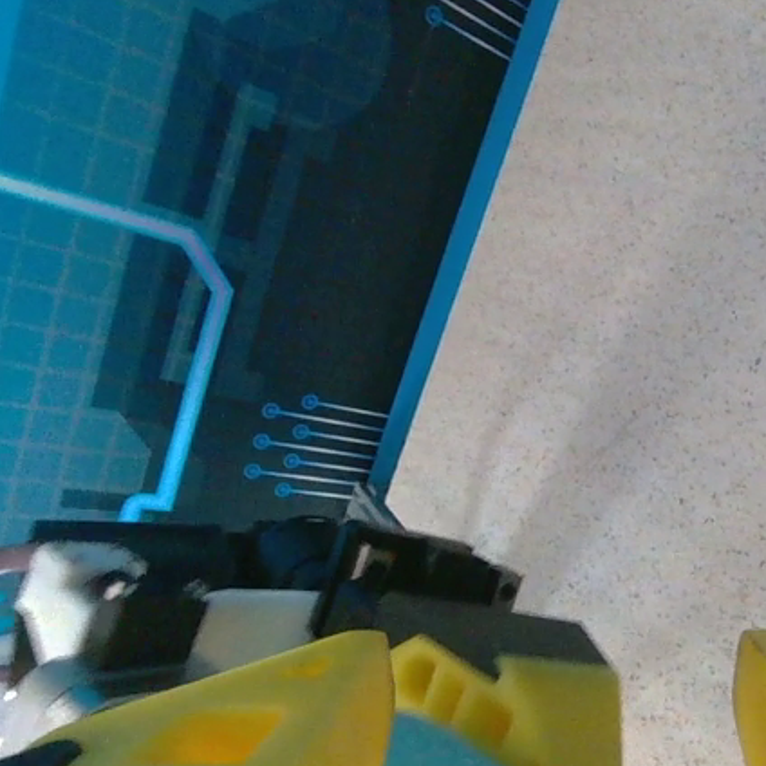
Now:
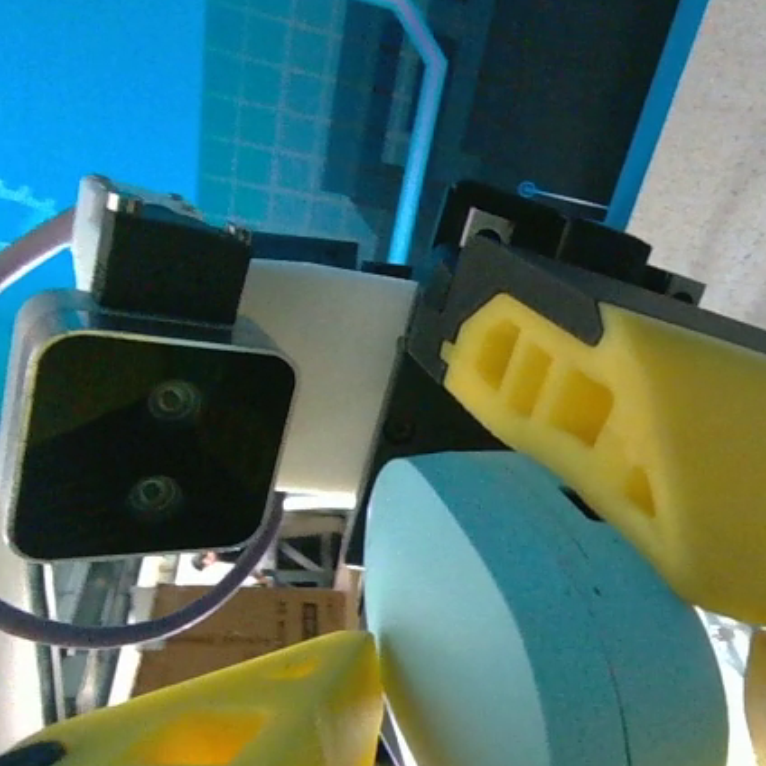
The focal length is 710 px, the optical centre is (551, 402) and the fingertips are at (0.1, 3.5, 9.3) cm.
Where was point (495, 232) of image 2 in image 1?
[382, 563]
